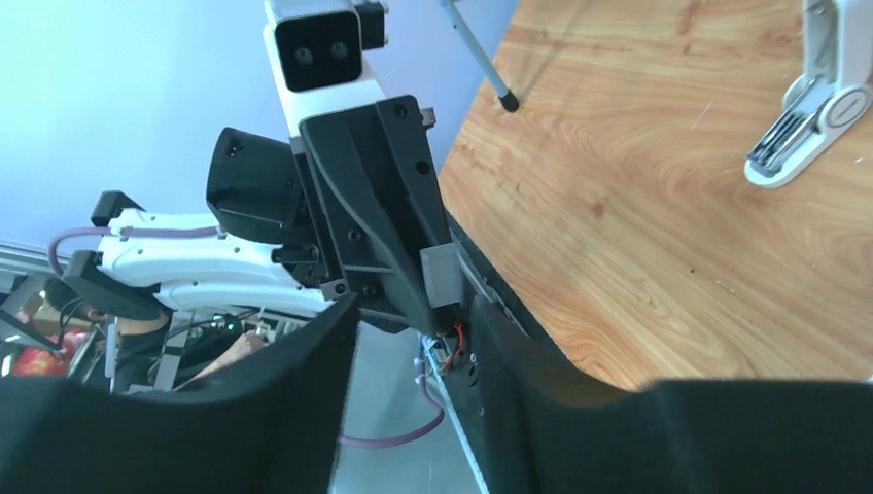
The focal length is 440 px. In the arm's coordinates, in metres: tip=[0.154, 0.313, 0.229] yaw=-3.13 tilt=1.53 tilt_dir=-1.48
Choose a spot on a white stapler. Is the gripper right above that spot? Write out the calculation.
White stapler: at (826, 102)
Going straight down, the gripper lands at: (765, 399)
Gap right in the image ≈ 0.098 m
Gap up in the image ≈ 0.126 m
Image right, in the arm's axes = (cos(yaw), sin(yaw)) = (cos(-3.13), sin(-3.13)) = (-1.000, -0.012)
Image up, in the arm's axes = (-sin(yaw), cos(yaw)) = (0.012, -1.000)
Move = gap right · image right + gap up · image up = 0.098 · (-1.000, -0.012) + 0.126 · (0.012, -1.000) = (-0.096, -0.127) m
Goal = tip + move = (0.154, 0.313) + (-0.096, -0.127) = (0.058, 0.186) m
Distance to move = √((-0.096)² + (-0.127)²) = 0.159 m
Lined up (within 0.02 m)? 0.159 ≥ 0.02, so no
